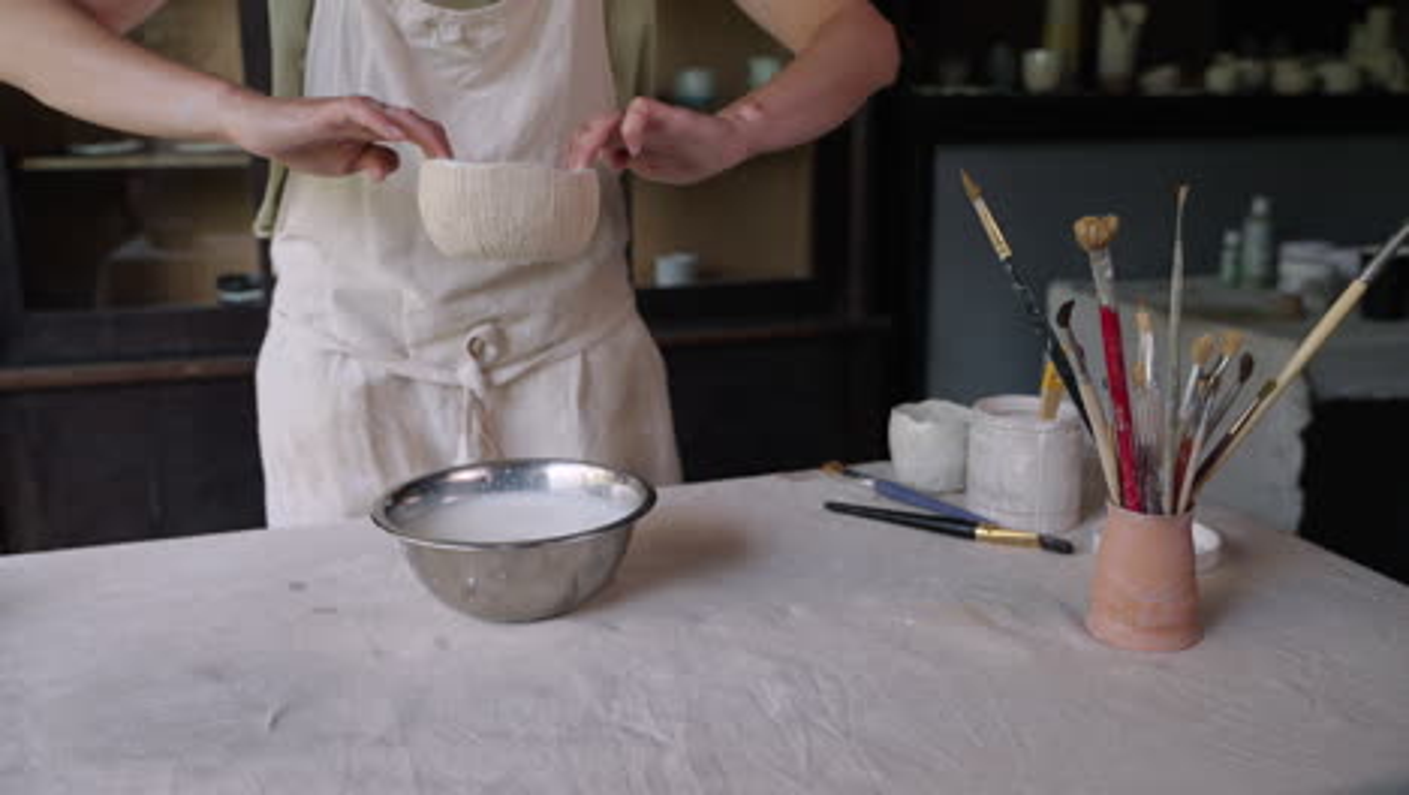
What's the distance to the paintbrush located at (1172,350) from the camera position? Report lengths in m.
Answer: 1.25 metres.
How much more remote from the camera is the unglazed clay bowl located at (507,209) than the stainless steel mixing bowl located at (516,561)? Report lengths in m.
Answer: 0.19 metres.
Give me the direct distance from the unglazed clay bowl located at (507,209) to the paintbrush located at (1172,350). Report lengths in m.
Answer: 0.51 metres.
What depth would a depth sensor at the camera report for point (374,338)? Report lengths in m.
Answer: 1.60 metres.
